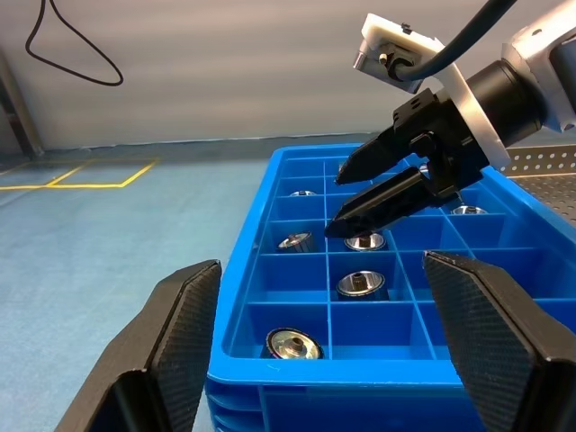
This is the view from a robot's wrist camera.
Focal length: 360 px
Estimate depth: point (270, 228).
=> About 311 mm.
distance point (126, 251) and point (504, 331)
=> About 371 mm.
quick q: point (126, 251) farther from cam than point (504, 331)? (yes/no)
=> Yes.
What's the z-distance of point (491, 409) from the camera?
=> About 72 mm.
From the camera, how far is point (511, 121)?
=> About 185 mm.
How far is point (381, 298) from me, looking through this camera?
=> About 240 mm.
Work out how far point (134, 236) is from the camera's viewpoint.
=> About 400 mm.
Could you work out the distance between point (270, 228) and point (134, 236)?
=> About 183 mm.
